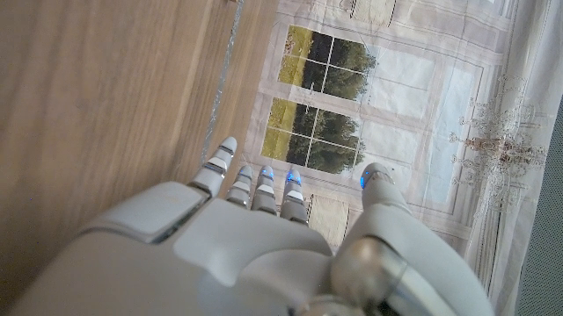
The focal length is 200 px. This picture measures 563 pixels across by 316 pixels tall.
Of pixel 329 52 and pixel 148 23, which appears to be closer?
pixel 148 23

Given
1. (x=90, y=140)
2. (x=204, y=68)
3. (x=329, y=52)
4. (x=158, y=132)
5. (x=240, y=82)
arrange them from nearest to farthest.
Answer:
(x=90, y=140) < (x=158, y=132) < (x=204, y=68) < (x=240, y=82) < (x=329, y=52)

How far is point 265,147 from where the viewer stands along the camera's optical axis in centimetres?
53.0

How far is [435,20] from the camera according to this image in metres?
0.54

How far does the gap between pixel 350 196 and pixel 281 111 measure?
0.29 m

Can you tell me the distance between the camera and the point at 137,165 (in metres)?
0.15

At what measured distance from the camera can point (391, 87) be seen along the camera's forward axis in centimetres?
53.8

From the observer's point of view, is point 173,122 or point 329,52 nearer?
point 173,122

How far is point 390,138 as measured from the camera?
21.19 inches

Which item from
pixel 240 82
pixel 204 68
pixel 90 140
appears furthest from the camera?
pixel 240 82

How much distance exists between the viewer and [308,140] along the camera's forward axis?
534mm

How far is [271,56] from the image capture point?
0.54 m

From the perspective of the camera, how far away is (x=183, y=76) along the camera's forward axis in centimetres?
17.9

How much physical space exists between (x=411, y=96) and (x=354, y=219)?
35.0 cm

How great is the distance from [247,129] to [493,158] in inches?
26.64

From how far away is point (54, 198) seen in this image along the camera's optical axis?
97 millimetres

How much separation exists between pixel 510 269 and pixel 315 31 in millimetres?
811

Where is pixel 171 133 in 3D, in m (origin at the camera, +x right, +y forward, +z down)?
(-0.106, 0.181, -0.027)

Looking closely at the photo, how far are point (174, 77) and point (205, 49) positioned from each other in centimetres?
6.0

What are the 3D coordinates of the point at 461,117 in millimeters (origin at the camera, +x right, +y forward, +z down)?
(494, 548, -124)

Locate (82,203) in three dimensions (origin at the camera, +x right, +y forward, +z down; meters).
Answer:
(-0.115, 0.111, 0.020)

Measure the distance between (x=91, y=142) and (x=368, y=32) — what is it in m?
0.64

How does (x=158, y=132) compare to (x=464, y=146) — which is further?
(x=464, y=146)
